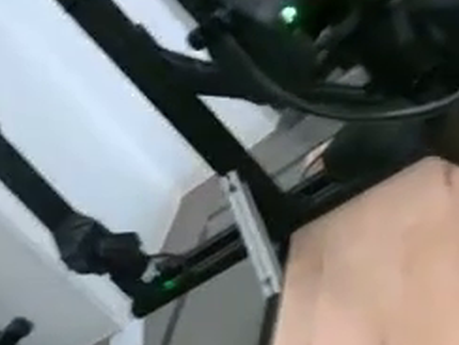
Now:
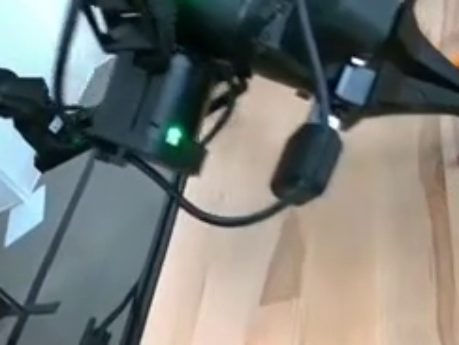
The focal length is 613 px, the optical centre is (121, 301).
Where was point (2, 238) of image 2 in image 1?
out of view
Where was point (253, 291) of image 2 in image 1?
out of view
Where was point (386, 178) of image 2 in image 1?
out of view
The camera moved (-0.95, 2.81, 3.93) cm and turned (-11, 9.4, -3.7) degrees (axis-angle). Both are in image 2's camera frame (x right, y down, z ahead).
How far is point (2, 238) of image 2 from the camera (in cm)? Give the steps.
In image 1: out of view, so can't triangulate
Depth by eye: about 314.2 cm
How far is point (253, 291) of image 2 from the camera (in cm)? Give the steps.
In image 1: out of view, so can't triangulate
Depth by eye: about 43.7 cm
